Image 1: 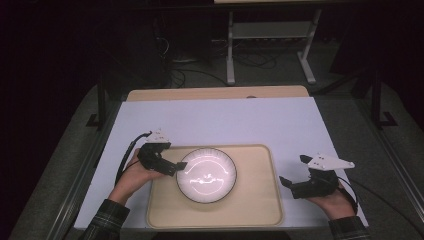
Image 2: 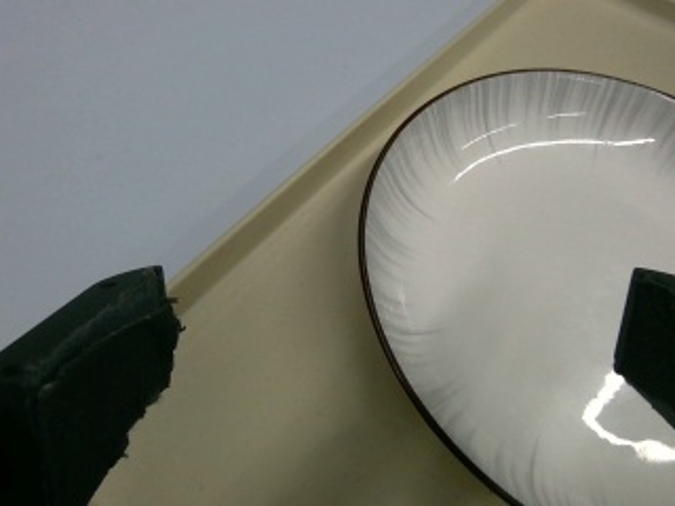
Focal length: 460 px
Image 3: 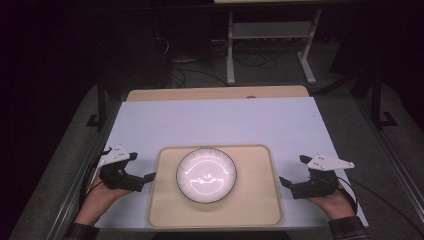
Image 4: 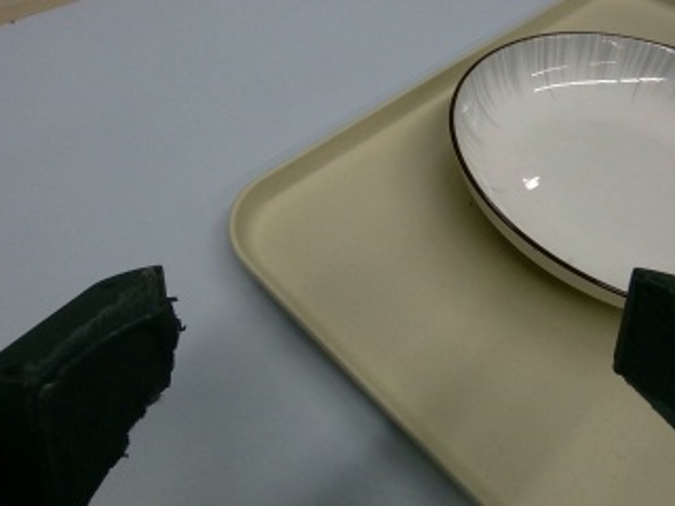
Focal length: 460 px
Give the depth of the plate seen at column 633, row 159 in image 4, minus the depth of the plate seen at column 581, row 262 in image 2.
5.7cm.
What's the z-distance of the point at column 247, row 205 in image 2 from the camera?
19.2cm.
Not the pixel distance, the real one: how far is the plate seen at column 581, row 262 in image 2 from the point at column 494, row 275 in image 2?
3.8cm.
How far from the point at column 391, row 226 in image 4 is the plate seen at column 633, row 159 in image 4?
14.3cm.
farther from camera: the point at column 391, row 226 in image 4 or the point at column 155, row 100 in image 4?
The point at column 155, row 100 in image 4.
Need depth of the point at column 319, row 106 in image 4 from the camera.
26.6cm.
